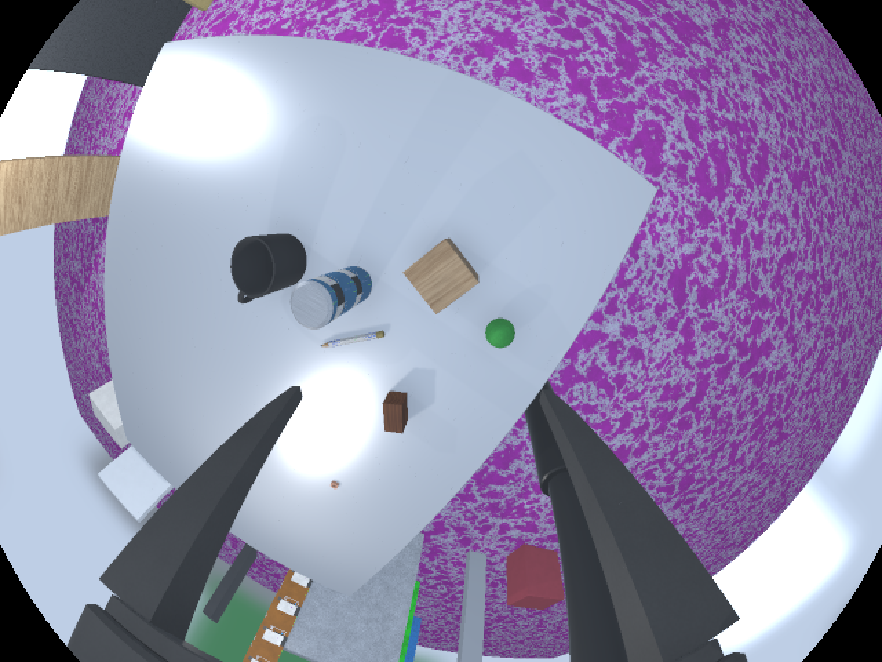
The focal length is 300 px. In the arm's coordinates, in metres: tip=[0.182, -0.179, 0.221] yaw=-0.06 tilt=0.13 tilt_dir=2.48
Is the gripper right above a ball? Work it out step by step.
Ball: pixel (499, 333)
Going straight down, the gripper lands at: (455, 290)
Gap right in the picture ≈ 0.055 m
Gap up in the picture ≈ -0.058 m
Picture right, in the arm's axes = (cos(yaw), sin(yaw)) = (cos(-0.06), sin(-0.06)) = (0.998, -0.060)
Picture up, in the arm's axes = (-sin(yaw), cos(yaw)) = (0.060, 0.998)
Move = gap right × picture right + gap up × picture up = 0.055 × (0.998, -0.060) + (-0.058) × (0.060, 0.998) = (0.051, -0.061) m
New position = tip + move = (0.182, -0.179) + (0.051, -0.061) = (0.233, -0.240) m
Distance to move = √(0.051² + (-0.061)²) = 0.080 m
Lined up (within 0.02 m)? 0.080 ≥ 0.02, so no
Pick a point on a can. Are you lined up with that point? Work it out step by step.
Can: pixel (330, 295)
Going straight down, the gripper lands at: (455, 290)
Gap right in the picture ≈ -0.122 m
Gap up in the picture ≈ 0.006 m
Picture right, in the arm's axes = (cos(yaw), sin(yaw)) = (cos(-0.06), sin(-0.06)) = (0.998, -0.060)
Picture up, in the arm's axes = (-sin(yaw), cos(yaw)) = (0.060, 0.998)
Move = gap right × picture right + gap up × picture up = -0.122 × (0.998, -0.060) + 0.006 × (0.060, 0.998) = (-0.121, 0.013) m
New position = tip + move = (0.182, -0.179) + (-0.121, 0.013) = (0.061, -0.166) m
Distance to move = √((-0.121)² + 0.013²) = 0.122 m
Lined up (within 0.02 m)? 0.122 ≥ 0.02, so no
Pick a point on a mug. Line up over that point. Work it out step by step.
Mug: pixel (258, 265)
Going straight down, the gripper lands at: (455, 290)
Gap right in the picture ≈ -0.306 m
Gap up in the picture ≈ 0.033 m
Picture right, in the arm's axes = (cos(yaw), sin(yaw)) = (cos(-0.06), sin(-0.06)) = (0.998, -0.060)
Picture up, in the arm's axes = (-sin(yaw), cos(yaw)) = (0.060, 0.998)
Move = gap right × picture right + gap up × picture up = -0.306 × (0.998, -0.060) + 0.033 × (0.060, 0.998) = (-0.303, 0.051) m
New position = tip + move = (0.182, -0.179) + (-0.303, 0.051) = (-0.121, -0.128) m
Distance to move = √((-0.303)² + 0.051²) = 0.307 m
Lined up already (within 0.02 m)? 0.307 ≥ 0.02, so no
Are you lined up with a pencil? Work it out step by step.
Pencil: pixel (354, 339)
Going straight down, the gripper lands at: (455, 290)
Gap right in the picture ≈ -0.151 m
Gap up in the picture ≈ -0.086 m
Picture right, in the arm's axes = (cos(yaw), sin(yaw)) = (cos(-0.06), sin(-0.06)) = (0.998, -0.060)
Picture up, in the arm's axes = (-sin(yaw), cos(yaw)) = (0.060, 0.998)
Move = gap right × picture right + gap up × picture up = -0.151 × (0.998, -0.060) + (-0.086) × (0.060, 0.998) = (-0.156, -0.077) m
New position = tip + move = (0.182, -0.179) + (-0.156, -0.077) = (0.026, -0.256) m
Distance to move = √((-0.156)² + (-0.077)²) = 0.174 m
Lined up (within 0.02 m)? 0.174 ≥ 0.02, so no
